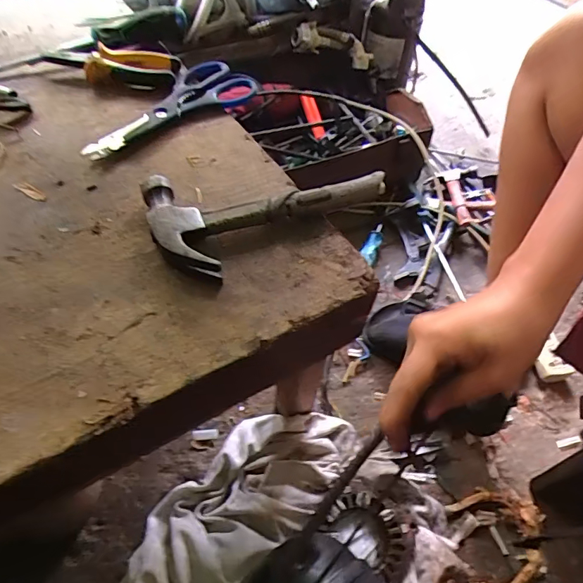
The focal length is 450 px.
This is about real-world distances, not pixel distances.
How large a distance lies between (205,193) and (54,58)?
0.250 meters

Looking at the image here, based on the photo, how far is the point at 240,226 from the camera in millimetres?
366

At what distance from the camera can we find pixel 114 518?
0.541 metres

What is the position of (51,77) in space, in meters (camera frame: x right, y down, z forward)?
(-0.260, -0.232, 0.486)

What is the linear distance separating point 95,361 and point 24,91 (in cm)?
33.6

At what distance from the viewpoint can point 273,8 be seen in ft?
2.859

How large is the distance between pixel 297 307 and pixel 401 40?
2.686 ft

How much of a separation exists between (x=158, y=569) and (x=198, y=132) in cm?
45.4

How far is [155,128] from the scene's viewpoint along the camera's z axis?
437mm

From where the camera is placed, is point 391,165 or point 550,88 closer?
point 550,88

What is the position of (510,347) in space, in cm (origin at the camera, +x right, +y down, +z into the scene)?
(13.9, 3.6, 28.5)

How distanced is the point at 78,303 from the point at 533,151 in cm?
44.2

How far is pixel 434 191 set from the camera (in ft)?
2.947

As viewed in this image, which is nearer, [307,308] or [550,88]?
[307,308]

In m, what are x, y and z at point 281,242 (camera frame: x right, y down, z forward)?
(-0.008, -0.040, 0.370)

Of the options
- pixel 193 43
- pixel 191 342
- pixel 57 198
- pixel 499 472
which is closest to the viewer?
pixel 191 342

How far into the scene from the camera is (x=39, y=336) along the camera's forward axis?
12.04 inches

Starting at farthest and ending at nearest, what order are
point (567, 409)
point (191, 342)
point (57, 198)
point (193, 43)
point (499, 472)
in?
point (193, 43) > point (567, 409) > point (499, 472) > point (57, 198) > point (191, 342)

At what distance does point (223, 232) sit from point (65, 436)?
0.184 meters

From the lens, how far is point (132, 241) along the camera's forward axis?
0.362 metres

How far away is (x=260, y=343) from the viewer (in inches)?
12.43

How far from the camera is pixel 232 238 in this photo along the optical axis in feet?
1.200

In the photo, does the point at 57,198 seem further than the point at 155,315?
Yes
